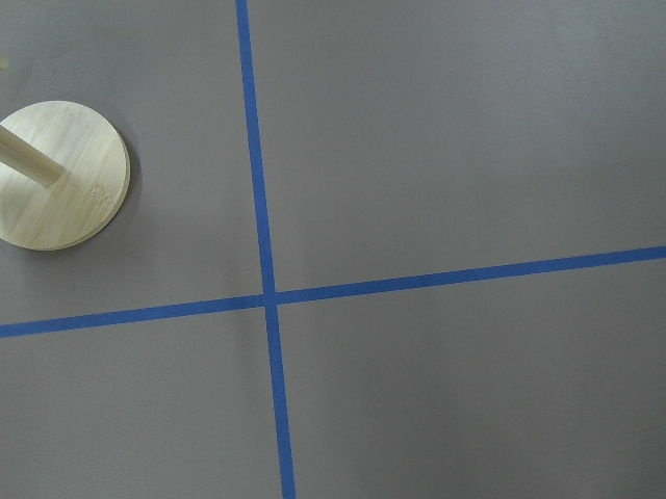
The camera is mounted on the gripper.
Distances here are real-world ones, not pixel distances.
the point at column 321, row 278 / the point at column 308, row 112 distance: 14 cm
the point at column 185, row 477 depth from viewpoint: 37 cm
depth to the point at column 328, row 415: 38 cm
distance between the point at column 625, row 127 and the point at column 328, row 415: 35 cm
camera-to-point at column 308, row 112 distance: 42 cm
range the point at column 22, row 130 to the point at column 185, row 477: 31 cm
